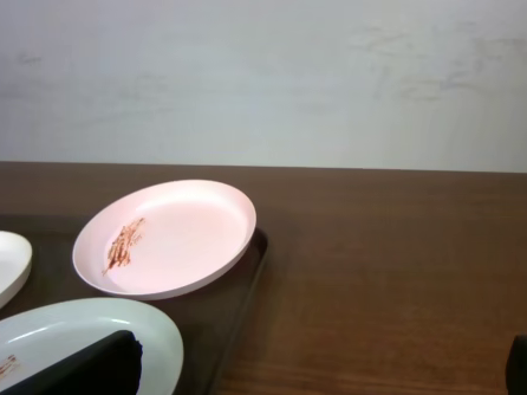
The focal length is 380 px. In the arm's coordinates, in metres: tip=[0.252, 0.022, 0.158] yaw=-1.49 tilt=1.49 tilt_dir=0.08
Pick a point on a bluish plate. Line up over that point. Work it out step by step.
Bluish plate: at (43, 348)
Where the gripper would land: below the image
Offset right in the image ≈ -0.225 m
Offset up in the image ≈ 0.141 m
Image right, in the arm's axes = (cos(yaw), sin(yaw)) = (cos(-1.49), sin(-1.49)) = (0.081, -0.997)
Image up, in the arm's axes = (-sin(yaw), cos(yaw)) = (0.997, 0.081)
Move = offset right * image right + offset up * image up = -0.225 * (0.081, -0.997) + 0.141 * (0.997, 0.081) = (0.122, 0.236) m
Target = tip + move = (0.252, 0.022) + (0.122, 0.236) = (0.374, 0.258) m
Distance to move = sqrt(0.122^2 + 0.236^2) = 0.266 m
Lined up before moving (within 0.02 m)? 0.266 >= 0.02, so no
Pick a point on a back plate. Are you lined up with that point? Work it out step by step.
Back plate: at (173, 238)
Where the gripper would land: below the image
Offset right in the image ≈ -0.172 m
Offset up in the image ≈ 0.291 m
Image right, in the arm's axes = (cos(yaw), sin(yaw)) = (cos(-1.49), sin(-1.49)) = (0.081, -0.997)
Image up, in the arm's axes = (-sin(yaw), cos(yaw)) = (0.997, 0.081)
Move = offset right * image right + offset up * image up = -0.172 * (0.081, -0.997) + 0.291 * (0.997, 0.081) = (0.276, 0.195) m
Target = tip + move = (0.252, 0.022) + (0.276, 0.195) = (0.528, 0.217) m
Distance to move = sqrt(0.276^2 + 0.195^2) = 0.338 m
Lined up (within 0.02 m)? 0.338 >= 0.02, so no
